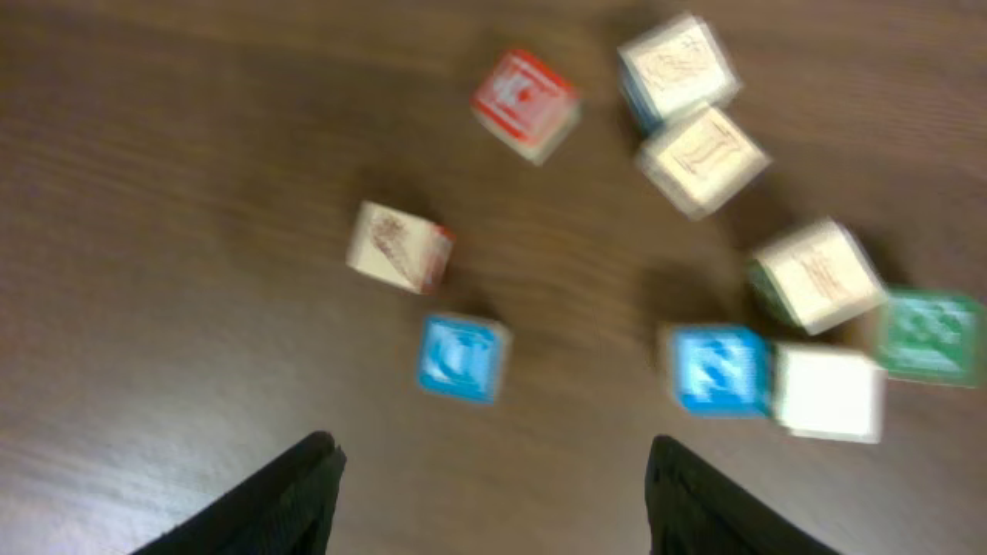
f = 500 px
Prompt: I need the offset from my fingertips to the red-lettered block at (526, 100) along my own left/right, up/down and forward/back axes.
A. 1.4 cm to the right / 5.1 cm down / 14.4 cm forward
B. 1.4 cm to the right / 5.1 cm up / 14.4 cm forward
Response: B

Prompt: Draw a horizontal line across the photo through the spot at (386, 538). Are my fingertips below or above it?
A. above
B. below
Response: A

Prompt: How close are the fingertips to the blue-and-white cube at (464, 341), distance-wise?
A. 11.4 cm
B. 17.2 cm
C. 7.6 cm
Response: A

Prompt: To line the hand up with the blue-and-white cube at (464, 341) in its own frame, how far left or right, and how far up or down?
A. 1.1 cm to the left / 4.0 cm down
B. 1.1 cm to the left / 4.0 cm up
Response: A

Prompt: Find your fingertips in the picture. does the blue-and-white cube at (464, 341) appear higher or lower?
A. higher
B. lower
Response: A

